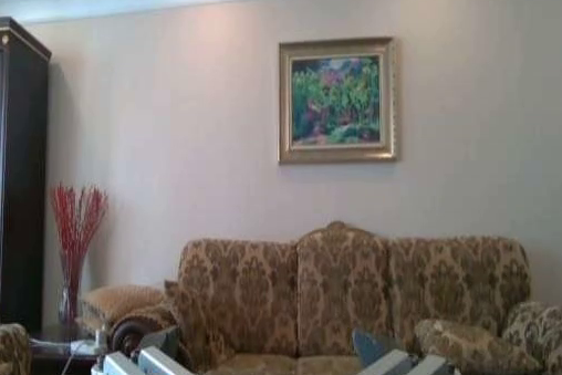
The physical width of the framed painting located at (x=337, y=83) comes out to 0.77 metres.
